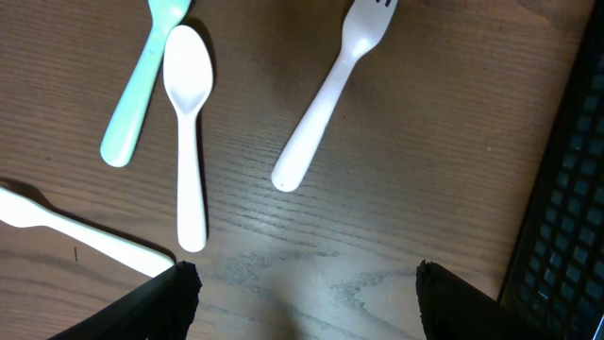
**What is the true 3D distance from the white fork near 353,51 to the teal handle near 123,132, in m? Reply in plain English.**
The distance from the white fork near 353,51 to the teal handle near 123,132 is 0.166 m.

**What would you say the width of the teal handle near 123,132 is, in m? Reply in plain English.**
A grasp on the teal handle near 123,132 requires a jaw opening of about 0.017 m.

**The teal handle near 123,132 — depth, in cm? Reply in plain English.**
The teal handle near 123,132 lies at roughly 21.2 cm from the camera.

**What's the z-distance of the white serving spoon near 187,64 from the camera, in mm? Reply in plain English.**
From where the picture was taken, the white serving spoon near 187,64 is about 197 mm away.

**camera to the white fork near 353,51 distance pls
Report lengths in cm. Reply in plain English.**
From where the picture was taken, the white fork near 353,51 is about 19.4 cm away.

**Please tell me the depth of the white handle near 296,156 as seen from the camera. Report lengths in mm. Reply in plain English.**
The white handle near 296,156 is at a depth of 216 mm.

